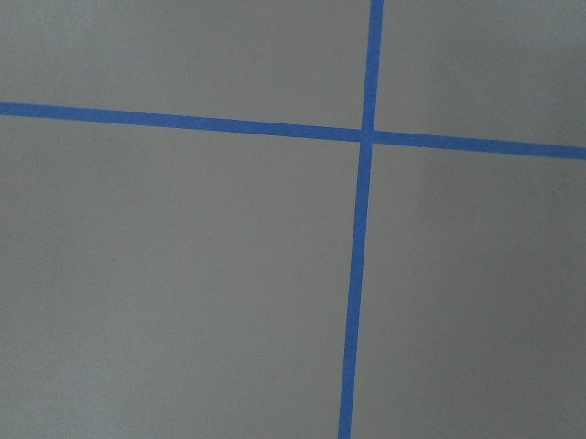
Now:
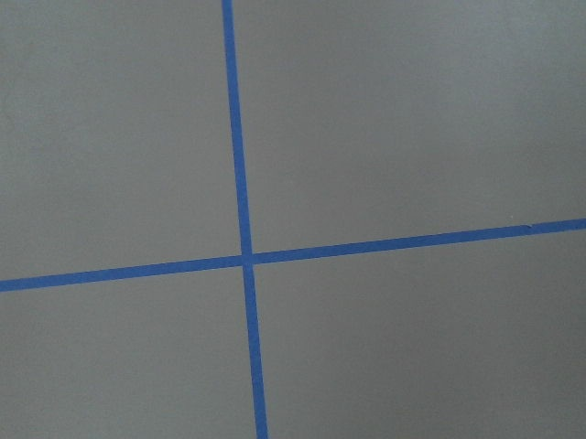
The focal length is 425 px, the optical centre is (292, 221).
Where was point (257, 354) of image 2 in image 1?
[358, 245]
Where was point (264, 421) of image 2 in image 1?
[352, 318]
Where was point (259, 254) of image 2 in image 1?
[382, 133]
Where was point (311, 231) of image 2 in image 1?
[447, 117]
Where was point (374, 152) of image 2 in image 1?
[540, 35]
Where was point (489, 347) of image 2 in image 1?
out of view
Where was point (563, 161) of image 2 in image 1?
out of view
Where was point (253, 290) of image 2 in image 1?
[366, 173]
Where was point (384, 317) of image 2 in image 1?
[509, 231]
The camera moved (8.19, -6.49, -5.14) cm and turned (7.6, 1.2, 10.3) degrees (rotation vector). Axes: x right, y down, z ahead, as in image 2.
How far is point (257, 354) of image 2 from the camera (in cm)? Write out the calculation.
In image 1: (358, 245)
Lens distortion: small
Without the rotation = (358, 245) rotated by (-7.6, -1.2, -10.3) degrees = (358, 290)
Parallax in x = 358 - 257 = 101 px
Pixels from centre = 358 - 292 = 66 px
Depth = (focal length * move right - pixels from centre * move ahead) / parallax = (425 * 8.19 - 66 * (-5.14)) / 101 = (3480.75 - (-339.24)) / 101 = 3819.99 / 101 = 37.8 cm
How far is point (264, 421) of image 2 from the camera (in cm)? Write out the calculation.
In image 1: (352, 318)
Lens distortion: small
Without the rotation = (352, 318) rotated by (-7.6, -1.2, -10.3) degrees = (367, 367)
Parallax in x = 367 - 264 = 103 px
Pixels from centre = 367 - 292 = 75 px
Depth = (focal length * move right - pixels from centre * move ahead) / parallax = (425 * 8.19 - 75 * (-5.14)) / 103 = (3480.75 - (-385.5)) / 103 = 3866.25 / 103 = 37.5 cm
